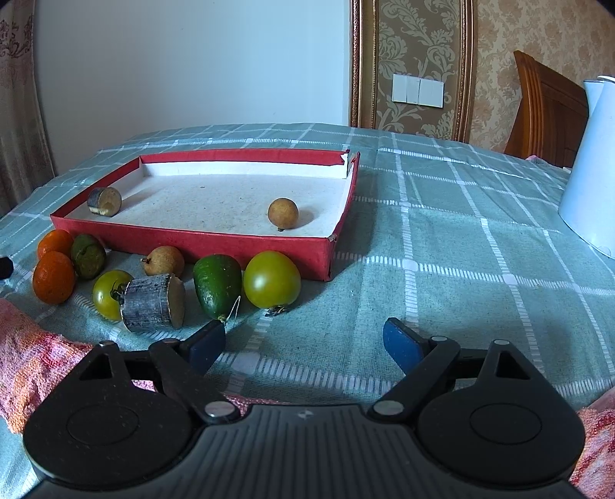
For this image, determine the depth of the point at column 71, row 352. roughly 113 mm
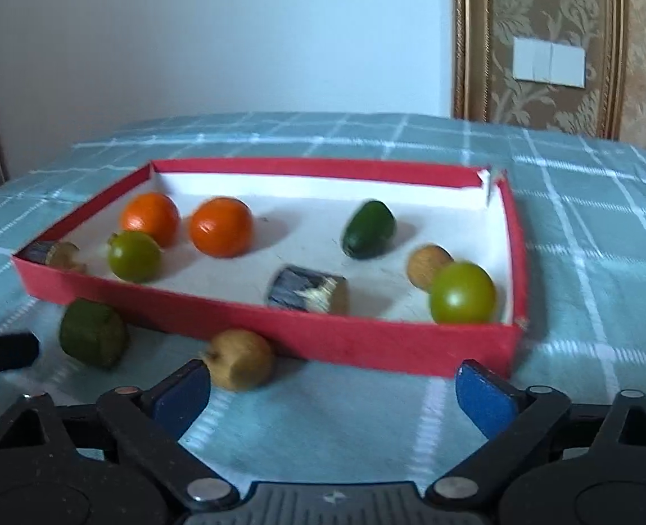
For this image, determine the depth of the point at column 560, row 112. roughly 749 mm
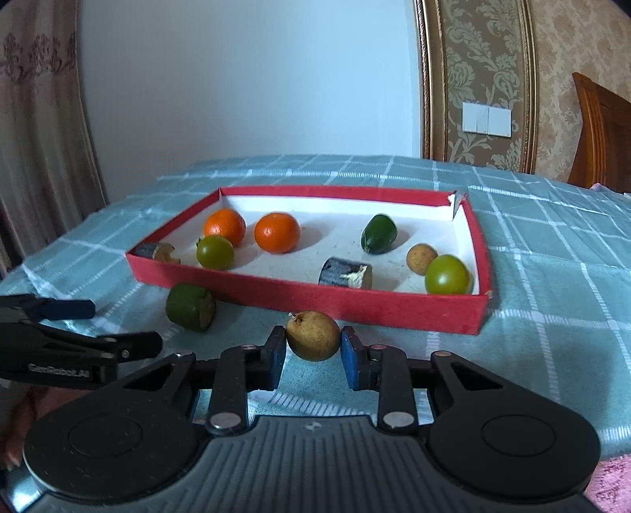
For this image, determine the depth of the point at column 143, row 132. roughly 869 mm
